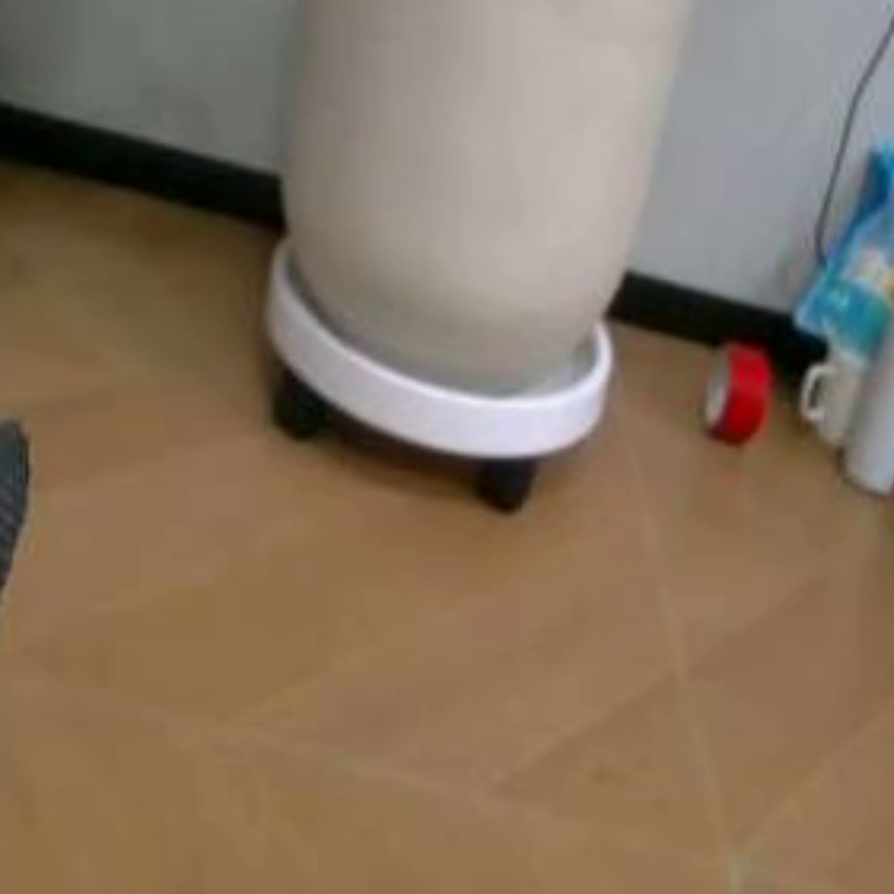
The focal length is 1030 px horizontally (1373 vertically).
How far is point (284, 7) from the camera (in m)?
1.481
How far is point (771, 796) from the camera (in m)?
0.885
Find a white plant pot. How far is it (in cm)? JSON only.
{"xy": [481, 84], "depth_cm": 94.1}
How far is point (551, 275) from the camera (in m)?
1.024
